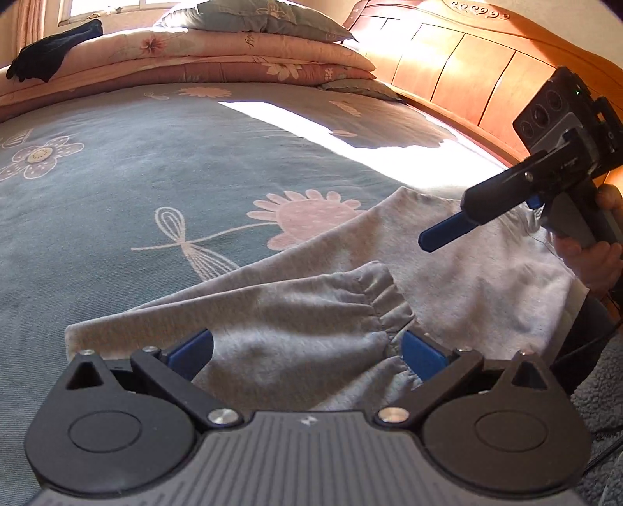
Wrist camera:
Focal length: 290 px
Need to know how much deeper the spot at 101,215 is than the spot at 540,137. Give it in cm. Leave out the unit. 6.0
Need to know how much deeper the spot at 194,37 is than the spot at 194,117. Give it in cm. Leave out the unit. 17.4
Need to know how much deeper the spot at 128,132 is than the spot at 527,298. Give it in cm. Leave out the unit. 11.4
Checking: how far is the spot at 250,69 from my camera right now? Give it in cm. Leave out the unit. 82.2
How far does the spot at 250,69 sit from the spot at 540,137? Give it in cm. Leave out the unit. 93.9
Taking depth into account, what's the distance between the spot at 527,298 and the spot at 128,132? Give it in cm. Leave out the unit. 64.5
